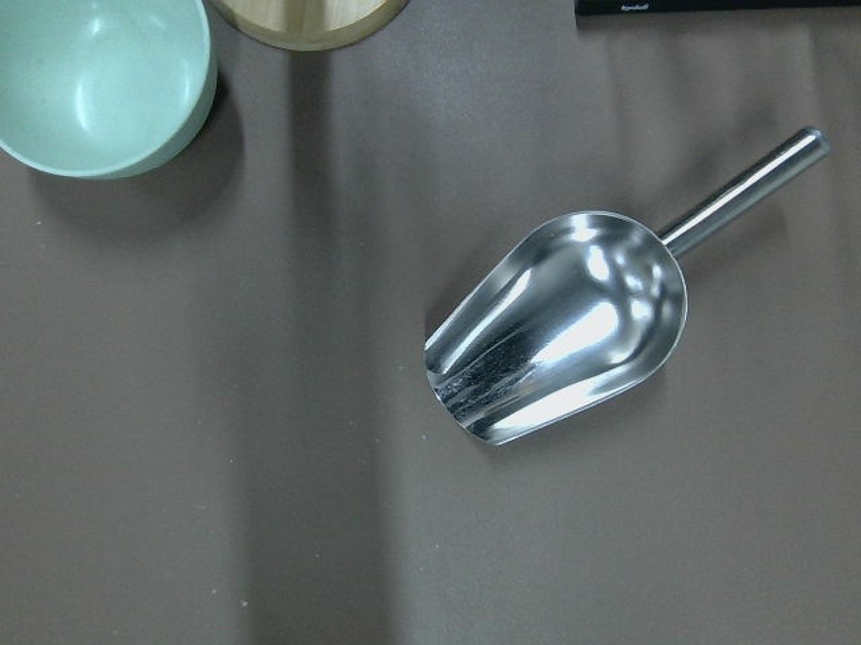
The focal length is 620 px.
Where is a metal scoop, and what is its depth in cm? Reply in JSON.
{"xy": [575, 319], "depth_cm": 34.2}
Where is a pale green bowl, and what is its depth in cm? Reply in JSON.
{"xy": [109, 79], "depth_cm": 37.5}
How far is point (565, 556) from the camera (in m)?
0.355
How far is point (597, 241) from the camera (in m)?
0.332
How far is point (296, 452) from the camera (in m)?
0.366
